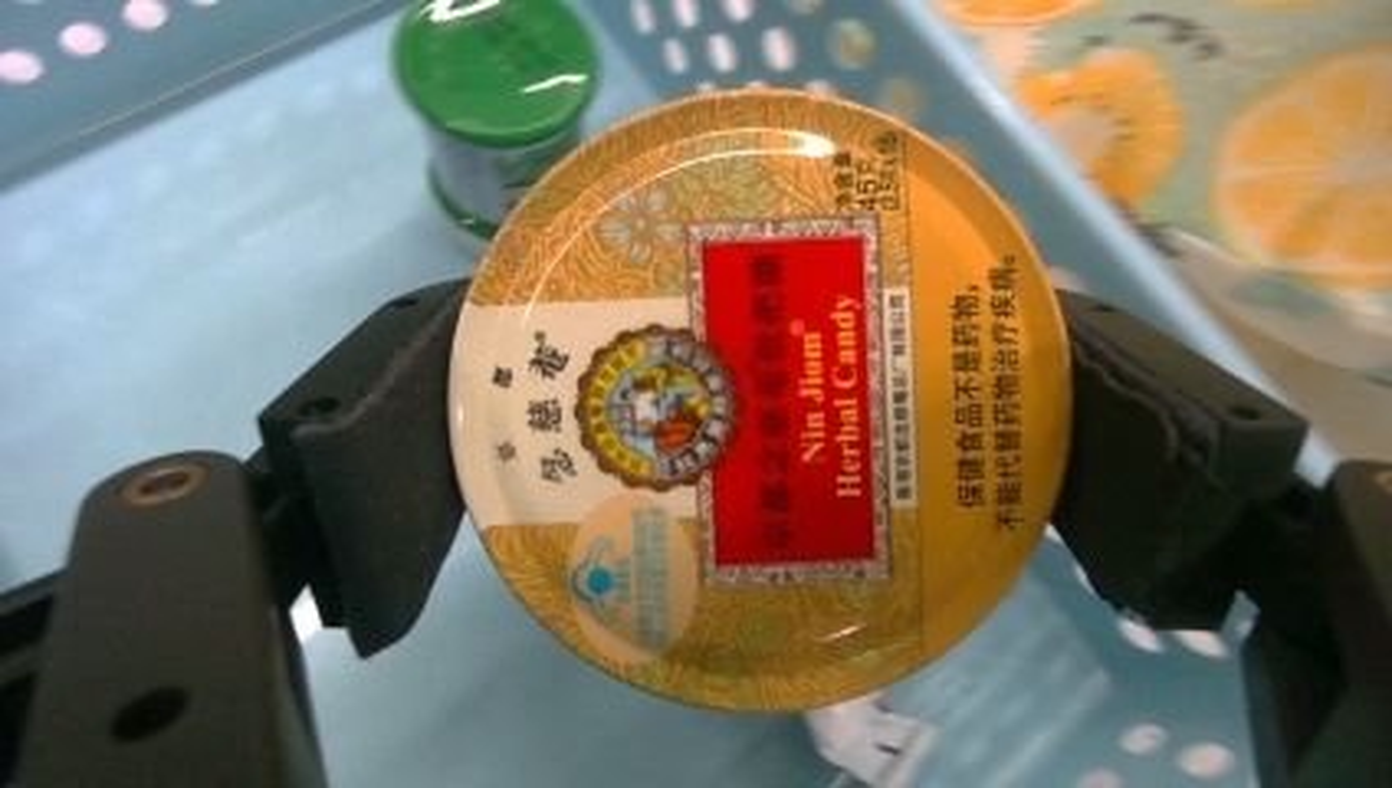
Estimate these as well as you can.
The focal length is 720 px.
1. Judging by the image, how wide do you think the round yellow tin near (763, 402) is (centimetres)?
approx. 6.3 cm
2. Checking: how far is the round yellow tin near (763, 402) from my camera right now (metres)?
approx. 0.072 m
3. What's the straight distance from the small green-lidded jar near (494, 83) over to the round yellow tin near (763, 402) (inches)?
approx. 3.9 in
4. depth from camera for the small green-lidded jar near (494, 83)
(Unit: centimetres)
approx. 13.6 cm
